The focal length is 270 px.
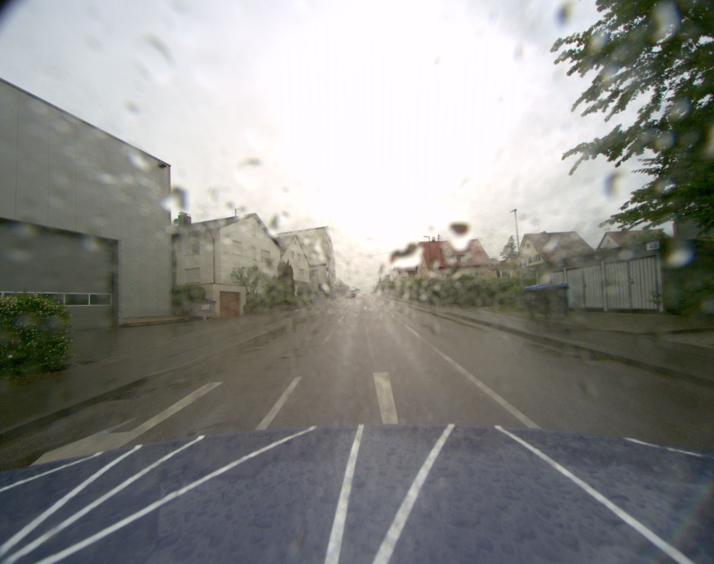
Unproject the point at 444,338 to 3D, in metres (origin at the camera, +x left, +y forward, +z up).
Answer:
(-2.86, 8.62, -1.85)

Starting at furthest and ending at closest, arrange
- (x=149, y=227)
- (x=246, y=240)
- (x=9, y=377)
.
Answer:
(x=246, y=240), (x=149, y=227), (x=9, y=377)

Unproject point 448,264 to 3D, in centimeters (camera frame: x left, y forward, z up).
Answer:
(-1477, 4277, 274)

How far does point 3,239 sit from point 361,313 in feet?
57.1

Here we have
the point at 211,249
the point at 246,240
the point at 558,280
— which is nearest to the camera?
the point at 558,280

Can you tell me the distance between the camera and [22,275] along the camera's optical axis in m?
12.3

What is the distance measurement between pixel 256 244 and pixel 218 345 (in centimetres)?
2318

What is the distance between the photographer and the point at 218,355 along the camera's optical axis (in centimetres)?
775

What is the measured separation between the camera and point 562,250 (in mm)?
44185

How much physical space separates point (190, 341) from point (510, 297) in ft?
52.1

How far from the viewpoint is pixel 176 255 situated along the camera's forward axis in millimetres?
26515

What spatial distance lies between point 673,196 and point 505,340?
4.86m

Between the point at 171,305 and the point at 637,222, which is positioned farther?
the point at 171,305

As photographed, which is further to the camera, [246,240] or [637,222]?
[246,240]

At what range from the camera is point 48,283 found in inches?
513

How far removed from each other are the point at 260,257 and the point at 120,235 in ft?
50.8

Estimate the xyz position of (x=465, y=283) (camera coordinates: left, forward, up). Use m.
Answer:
(-8.69, 21.17, -0.17)

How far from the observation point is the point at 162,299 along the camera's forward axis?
17.7 meters

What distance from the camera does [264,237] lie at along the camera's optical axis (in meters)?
31.9

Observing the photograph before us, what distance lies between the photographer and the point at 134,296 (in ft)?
53.0

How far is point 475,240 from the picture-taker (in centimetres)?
4717

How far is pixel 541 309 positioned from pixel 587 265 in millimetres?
2799

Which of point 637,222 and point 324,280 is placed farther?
point 324,280
